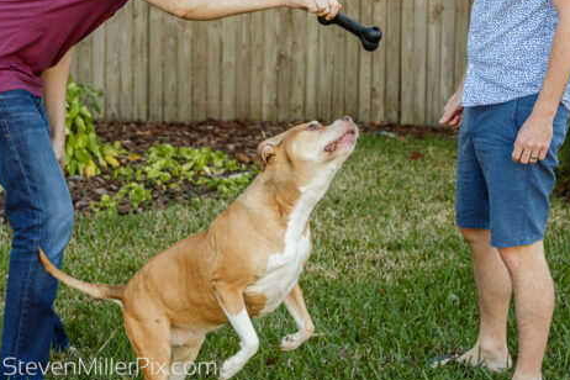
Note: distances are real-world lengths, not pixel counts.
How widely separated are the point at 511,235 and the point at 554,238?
7.98 feet

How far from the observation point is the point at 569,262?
5232 millimetres

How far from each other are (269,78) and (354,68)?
36.1 inches

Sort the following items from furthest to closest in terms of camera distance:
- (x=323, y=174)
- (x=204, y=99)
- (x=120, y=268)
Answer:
(x=204, y=99), (x=120, y=268), (x=323, y=174)

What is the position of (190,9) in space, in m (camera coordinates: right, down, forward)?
(-0.32, -0.61, 3.11)

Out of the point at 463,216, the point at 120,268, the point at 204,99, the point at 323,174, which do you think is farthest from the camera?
the point at 204,99

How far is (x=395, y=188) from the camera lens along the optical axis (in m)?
7.13

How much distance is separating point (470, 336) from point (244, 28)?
614 cm

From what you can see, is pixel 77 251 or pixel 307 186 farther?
pixel 77 251

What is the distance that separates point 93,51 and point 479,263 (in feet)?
21.5

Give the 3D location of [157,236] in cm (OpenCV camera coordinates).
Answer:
(-80, 29, 581)

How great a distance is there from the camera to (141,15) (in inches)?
377

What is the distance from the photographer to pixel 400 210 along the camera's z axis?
255 inches

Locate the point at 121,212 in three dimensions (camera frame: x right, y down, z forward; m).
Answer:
(-1.15, 0.16, 6.53)

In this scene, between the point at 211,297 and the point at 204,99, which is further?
the point at 204,99

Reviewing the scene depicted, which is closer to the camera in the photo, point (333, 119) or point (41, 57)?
point (41, 57)

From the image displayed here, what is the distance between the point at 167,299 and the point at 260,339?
0.98 metres

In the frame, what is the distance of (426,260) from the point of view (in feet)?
17.7

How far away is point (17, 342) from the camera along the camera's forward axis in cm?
360

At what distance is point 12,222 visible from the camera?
3.59 metres

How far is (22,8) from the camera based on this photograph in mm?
3449

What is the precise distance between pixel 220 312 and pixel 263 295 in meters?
0.18

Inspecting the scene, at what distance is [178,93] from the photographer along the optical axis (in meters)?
9.82
